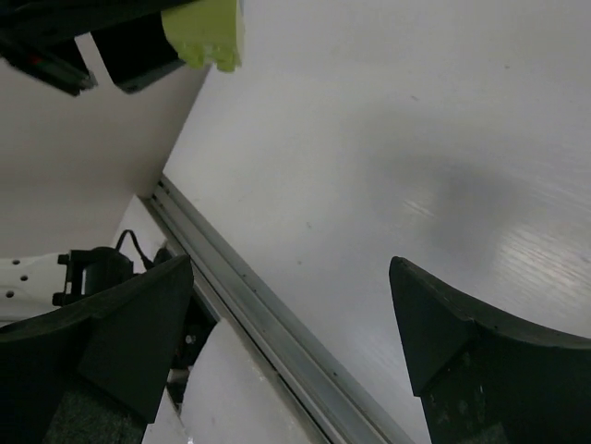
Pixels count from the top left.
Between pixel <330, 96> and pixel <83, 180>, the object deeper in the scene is pixel <83, 180>.
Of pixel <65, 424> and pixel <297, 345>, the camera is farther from pixel <297, 345>.
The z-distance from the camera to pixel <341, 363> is 318 millimetres.
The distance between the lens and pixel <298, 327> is 364 millimetres.
